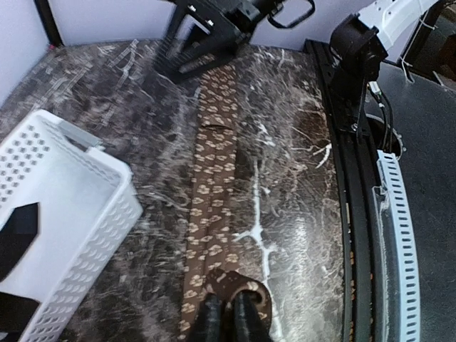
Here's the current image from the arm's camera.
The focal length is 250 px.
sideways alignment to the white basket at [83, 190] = 0.19 m to the left
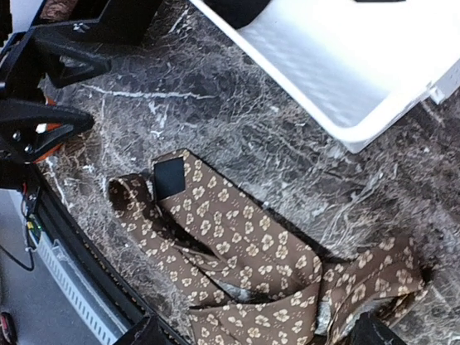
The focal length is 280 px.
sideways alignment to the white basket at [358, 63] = 0.09 m to the right
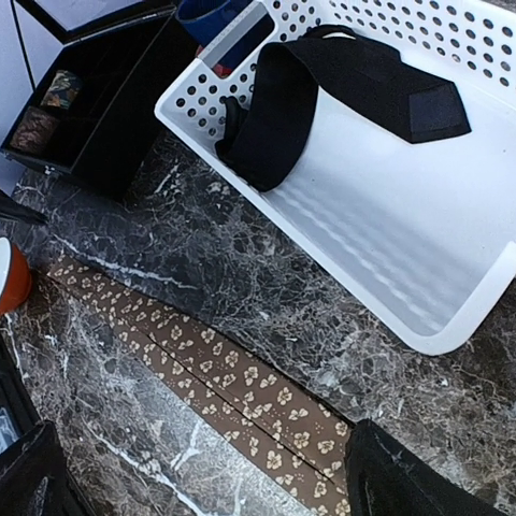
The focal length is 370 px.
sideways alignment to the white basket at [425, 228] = 0.15 m to the right
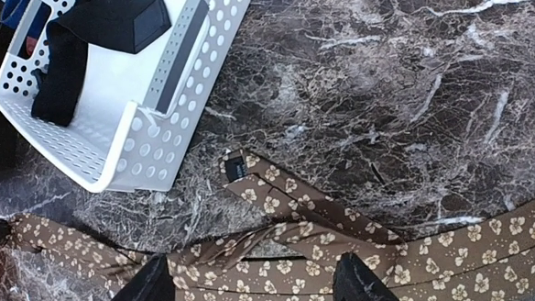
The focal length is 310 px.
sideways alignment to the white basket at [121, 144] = 0.08 m to the left
